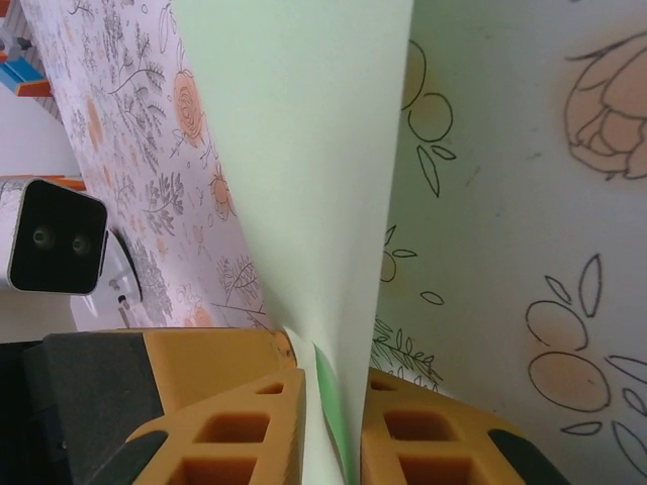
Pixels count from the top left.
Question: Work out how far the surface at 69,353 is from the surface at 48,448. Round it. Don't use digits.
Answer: Three centimetres

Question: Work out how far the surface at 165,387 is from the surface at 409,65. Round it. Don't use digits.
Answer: Ten centimetres

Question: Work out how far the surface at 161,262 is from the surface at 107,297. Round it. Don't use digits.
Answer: Fifteen centimetres

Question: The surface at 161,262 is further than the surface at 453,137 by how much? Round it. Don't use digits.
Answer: Twenty-two centimetres

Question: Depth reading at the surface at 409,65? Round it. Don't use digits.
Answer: Seven centimetres

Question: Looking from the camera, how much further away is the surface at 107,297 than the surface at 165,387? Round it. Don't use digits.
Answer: Twenty-eight centimetres

